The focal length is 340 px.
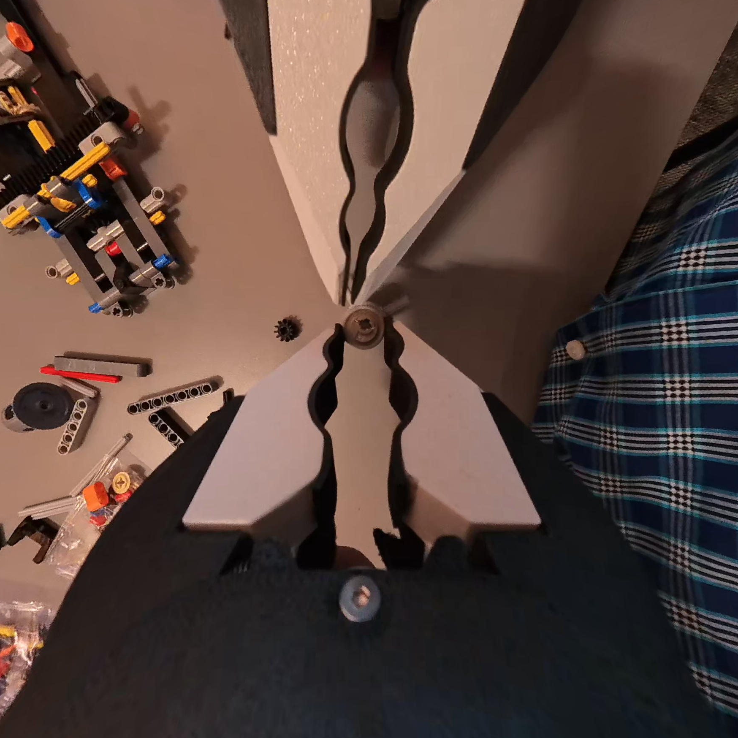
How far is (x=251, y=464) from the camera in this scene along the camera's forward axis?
7.4 cm

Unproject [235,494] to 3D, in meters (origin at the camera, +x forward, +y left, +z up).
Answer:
(0.068, 0.027, -0.025)

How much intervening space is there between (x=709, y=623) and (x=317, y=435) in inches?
5.75

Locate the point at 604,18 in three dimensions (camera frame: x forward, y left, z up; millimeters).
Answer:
(172, -120, 179)

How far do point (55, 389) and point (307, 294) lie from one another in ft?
0.54

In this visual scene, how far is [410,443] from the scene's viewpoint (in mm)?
79

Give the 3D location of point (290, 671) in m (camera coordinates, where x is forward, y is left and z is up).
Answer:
(0.043, 0.010, -0.038)

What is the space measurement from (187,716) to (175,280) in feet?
0.68

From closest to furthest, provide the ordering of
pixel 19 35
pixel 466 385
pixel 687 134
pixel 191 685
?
pixel 191 685, pixel 466 385, pixel 19 35, pixel 687 134

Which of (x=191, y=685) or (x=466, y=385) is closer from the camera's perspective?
(x=191, y=685)

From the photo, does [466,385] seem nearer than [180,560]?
No

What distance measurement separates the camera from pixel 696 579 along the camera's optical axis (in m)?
0.12

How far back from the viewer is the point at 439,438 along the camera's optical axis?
0.08m

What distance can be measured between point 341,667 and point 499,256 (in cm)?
19.5

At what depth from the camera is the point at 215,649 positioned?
1.76 inches

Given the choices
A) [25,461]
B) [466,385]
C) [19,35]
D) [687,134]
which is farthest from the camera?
[687,134]

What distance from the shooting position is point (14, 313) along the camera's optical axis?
0.668ft

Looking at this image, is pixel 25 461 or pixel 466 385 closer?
pixel 466 385

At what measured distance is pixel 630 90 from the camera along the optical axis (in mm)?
177

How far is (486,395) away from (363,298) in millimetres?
69

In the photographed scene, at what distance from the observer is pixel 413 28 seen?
0.08 metres

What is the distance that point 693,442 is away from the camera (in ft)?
0.40

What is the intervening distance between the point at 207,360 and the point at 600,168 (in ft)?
0.81
